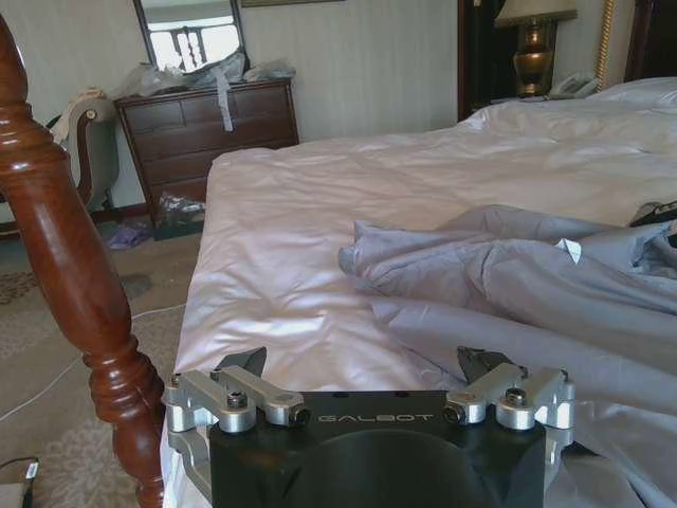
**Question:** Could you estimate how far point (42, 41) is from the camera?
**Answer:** roughly 286.8 cm

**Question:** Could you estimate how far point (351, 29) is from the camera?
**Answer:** roughly 335.7 cm

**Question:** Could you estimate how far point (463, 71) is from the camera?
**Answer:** roughly 360.9 cm

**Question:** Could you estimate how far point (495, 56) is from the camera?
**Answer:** roughly 345.5 cm

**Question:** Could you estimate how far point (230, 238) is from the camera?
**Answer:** roughly 75.4 cm

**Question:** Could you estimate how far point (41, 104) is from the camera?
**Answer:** roughly 299.6 cm

